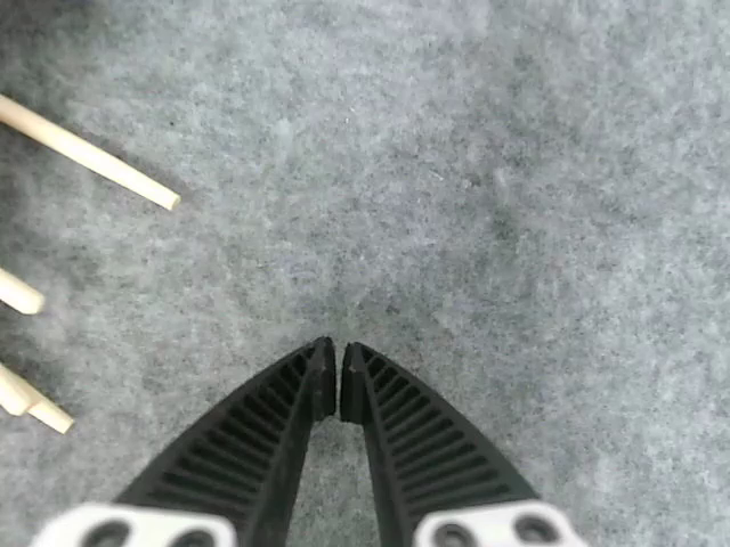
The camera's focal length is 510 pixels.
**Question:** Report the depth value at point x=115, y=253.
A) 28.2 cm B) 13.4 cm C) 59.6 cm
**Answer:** B

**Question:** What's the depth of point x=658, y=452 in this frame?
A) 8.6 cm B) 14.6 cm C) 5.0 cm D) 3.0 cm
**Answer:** B

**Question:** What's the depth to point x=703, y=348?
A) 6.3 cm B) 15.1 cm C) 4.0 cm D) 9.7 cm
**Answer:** B

